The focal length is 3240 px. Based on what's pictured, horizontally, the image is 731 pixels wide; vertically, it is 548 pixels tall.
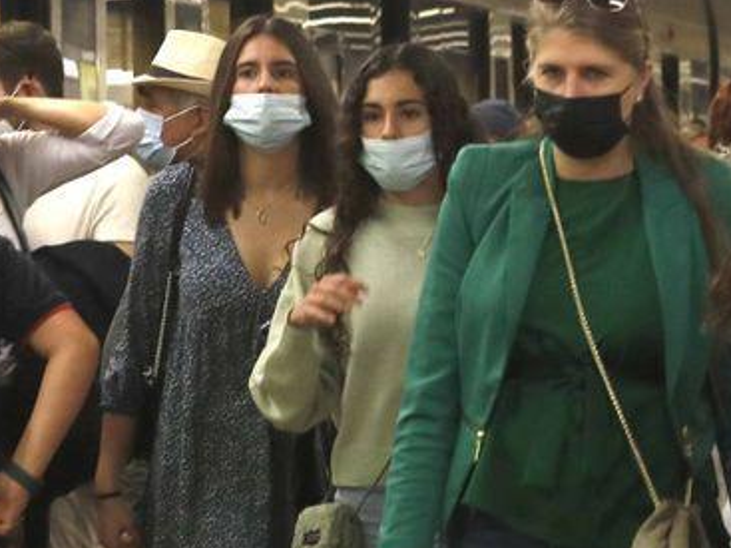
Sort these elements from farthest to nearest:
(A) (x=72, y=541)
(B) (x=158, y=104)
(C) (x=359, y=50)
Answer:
(C) (x=359, y=50) → (B) (x=158, y=104) → (A) (x=72, y=541)

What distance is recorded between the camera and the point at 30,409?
5885mm

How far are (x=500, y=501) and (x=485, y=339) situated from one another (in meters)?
0.23

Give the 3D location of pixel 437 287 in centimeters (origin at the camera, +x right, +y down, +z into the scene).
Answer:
(10, 2, 477)

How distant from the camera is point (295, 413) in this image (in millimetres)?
5255

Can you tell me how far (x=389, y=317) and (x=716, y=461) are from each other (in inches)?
29.3

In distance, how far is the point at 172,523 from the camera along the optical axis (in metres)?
5.46

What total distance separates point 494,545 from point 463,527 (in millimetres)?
58

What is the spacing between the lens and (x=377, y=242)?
211 inches

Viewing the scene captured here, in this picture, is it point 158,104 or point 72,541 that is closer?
point 72,541

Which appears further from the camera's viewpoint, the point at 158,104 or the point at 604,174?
the point at 158,104

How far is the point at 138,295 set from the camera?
18.5 feet

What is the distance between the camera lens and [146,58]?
11329mm

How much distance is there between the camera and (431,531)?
4.64 meters

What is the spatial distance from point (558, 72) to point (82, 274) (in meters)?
1.90

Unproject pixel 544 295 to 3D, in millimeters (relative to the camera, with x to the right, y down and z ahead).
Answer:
(253, 31, 4615)

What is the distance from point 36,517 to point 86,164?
3.35 ft

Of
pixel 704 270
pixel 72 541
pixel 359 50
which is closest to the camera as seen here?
pixel 704 270

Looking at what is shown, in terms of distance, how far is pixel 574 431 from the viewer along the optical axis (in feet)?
15.0

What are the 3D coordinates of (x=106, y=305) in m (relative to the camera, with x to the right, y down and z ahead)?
(-0.51, 0.06, 6.36)

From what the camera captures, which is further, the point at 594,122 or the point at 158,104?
the point at 158,104

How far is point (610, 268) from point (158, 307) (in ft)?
3.98

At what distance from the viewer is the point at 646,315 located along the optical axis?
4604mm
